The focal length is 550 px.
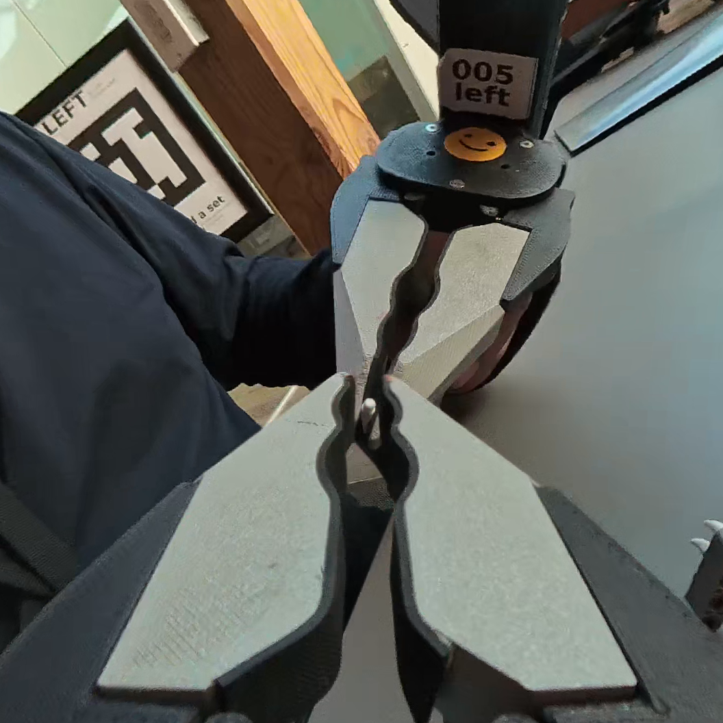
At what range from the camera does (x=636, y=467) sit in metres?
0.202

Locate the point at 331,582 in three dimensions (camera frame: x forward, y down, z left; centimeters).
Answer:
(7.4, 3.2, 0.4)

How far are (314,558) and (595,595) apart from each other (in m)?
0.040

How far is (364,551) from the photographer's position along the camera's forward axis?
0.301 meters

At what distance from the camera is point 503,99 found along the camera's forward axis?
23.8cm

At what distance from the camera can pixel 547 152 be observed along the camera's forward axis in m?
0.237

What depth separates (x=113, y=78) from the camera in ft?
2.603

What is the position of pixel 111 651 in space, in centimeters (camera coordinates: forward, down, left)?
(6.4, 3.6, 3.1)

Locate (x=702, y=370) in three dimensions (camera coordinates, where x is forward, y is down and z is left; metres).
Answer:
(0.223, 0.006, -0.138)

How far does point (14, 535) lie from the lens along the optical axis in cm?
23.9

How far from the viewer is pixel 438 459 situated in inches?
3.94

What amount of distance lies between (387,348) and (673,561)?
0.370 feet

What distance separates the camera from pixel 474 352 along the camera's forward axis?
0.183 m

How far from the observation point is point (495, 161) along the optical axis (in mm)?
233
